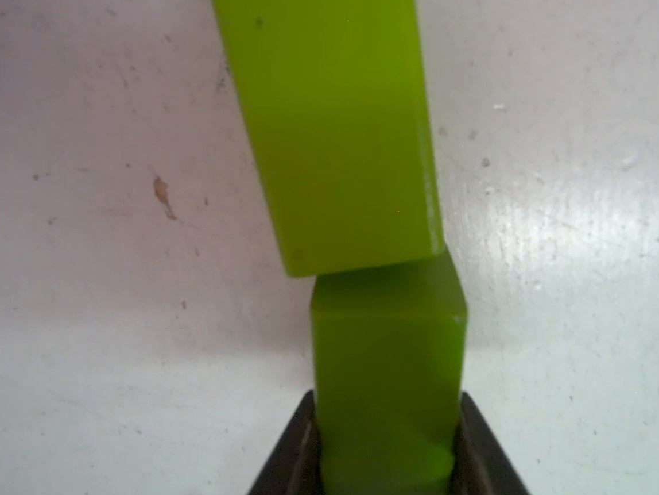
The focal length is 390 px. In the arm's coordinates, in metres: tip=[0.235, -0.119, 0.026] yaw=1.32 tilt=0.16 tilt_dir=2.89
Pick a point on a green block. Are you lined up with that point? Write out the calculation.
Green block: at (387, 335)
Spot straight below the gripper: (382, 414)
Gap right in the picture ≈ 0.001 m
Gap up in the picture ≈ 0.033 m
Picture right, in the arm's axes = (cos(yaw), sin(yaw)) = (cos(1.32), sin(1.32)) = (0.248, 0.969)
Picture up, in the arm's axes = (-sin(yaw), cos(yaw)) = (-0.969, 0.248)
Move = gap right * picture right + gap up * picture up = 0.001 * (0.248, 0.969) + 0.033 * (-0.969, 0.248) = (-0.032, 0.009) m
Target = tip + move = (0.235, -0.119) + (-0.032, 0.009) = (0.203, -0.110) m
Length of the move = sqrt((-0.032)^2 + 0.009^2) = 0.033 m
Lined up (within 0.02 m)? 0.033 >= 0.02, so no
